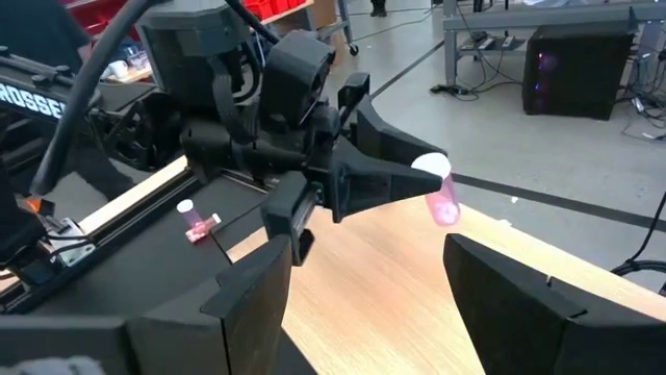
[request] From this vantage point, how far off is the spot at x=308, y=208? Tell me briefly.
[reply] Roughly 0.221 m.
[request] Which lies at the greater depth: the spot at x=346, y=19 or the spot at x=281, y=304? Tell me briefly.
[reply] It would be the spot at x=346, y=19.
[request] Measure how far the spot at x=308, y=208 and the spot at x=154, y=184 are from each other. Tell me briefly.
[reply] Best guess: 0.691 m.
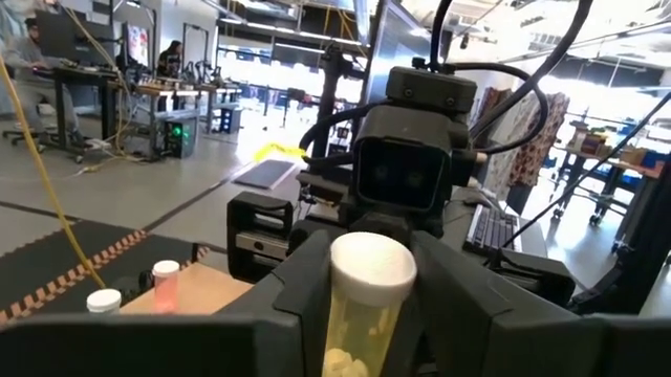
[request] From this vantage point, how far off is the spot at x=135, y=88? Tell me briefly.
[reply] Roughly 3.873 m.
[request] Which lies at the greater depth: the spot at x=540, y=28 or the spot at x=43, y=241? Tell me briefly.
[reply] It would be the spot at x=540, y=28.
[request] Measure how far the spot at x=135, y=88 and the spot at x=113, y=213 are from each other. Tell me briefly.
[reply] Best guess: 1.905 m.
